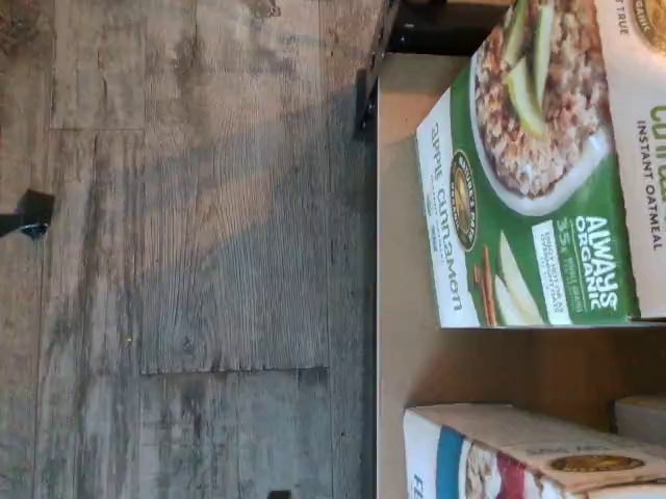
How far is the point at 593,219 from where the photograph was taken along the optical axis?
19.3 cm

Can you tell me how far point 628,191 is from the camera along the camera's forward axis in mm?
187

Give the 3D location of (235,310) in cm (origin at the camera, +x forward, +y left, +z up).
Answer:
(45.2, 7.7, -3.6)

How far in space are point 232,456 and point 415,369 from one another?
153 millimetres

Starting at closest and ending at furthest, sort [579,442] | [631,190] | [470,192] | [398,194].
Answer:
1. [631,190]
2. [579,442]
3. [470,192]
4. [398,194]

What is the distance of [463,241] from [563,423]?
0.096m

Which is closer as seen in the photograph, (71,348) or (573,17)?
(573,17)

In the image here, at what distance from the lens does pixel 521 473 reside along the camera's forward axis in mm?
209

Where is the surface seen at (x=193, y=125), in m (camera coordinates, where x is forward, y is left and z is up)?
(0.468, 0.111, 0.101)

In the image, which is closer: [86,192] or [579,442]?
[579,442]

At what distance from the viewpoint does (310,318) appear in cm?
45.6

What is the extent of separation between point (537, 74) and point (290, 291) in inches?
10.75

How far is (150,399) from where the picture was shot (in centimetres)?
44.0

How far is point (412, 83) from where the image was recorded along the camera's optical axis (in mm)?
399

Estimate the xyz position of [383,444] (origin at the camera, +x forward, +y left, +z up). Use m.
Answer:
(0.374, -0.025, -0.109)

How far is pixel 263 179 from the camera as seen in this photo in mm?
466

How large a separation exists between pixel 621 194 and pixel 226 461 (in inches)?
13.35

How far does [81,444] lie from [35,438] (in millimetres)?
31

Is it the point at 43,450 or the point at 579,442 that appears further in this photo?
the point at 43,450

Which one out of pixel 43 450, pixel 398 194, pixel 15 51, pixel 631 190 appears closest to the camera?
pixel 631 190

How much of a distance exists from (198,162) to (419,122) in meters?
0.170

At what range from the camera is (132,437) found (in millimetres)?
436

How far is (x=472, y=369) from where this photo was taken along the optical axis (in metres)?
0.381
